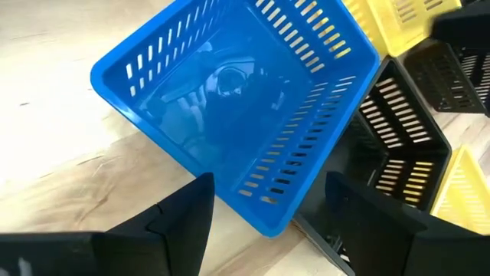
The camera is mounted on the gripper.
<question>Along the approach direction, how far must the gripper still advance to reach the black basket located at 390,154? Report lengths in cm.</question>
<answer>about 14 centimetres</answer>
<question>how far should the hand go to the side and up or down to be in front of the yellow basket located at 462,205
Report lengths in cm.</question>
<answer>right: 23 centimetres and down: 11 centimetres</answer>
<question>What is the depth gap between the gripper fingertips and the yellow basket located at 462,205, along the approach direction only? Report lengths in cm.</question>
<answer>about 14 centimetres</answer>
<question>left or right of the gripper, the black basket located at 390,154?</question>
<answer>right</answer>
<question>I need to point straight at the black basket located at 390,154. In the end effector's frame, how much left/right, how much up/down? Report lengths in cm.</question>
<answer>right: 14 centimetres and down: 4 centimetres</answer>
